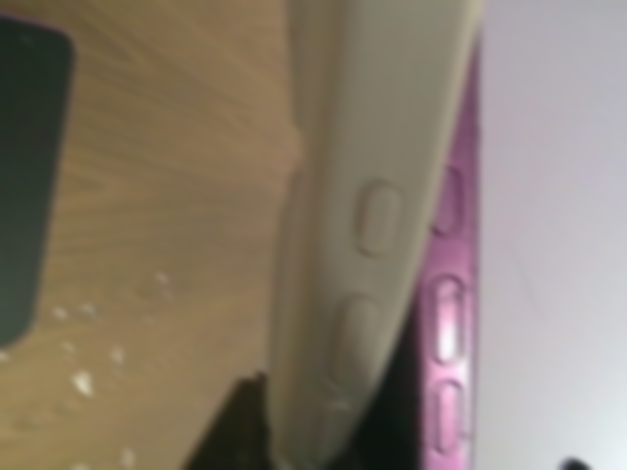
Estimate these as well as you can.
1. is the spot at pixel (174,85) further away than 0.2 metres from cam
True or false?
true
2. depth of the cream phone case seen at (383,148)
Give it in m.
0.047 metres
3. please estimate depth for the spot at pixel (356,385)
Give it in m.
0.059 metres
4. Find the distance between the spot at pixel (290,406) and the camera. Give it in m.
0.062 metres
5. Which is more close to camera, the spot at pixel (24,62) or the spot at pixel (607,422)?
the spot at pixel (24,62)
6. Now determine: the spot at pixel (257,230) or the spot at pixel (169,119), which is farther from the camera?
the spot at pixel (257,230)
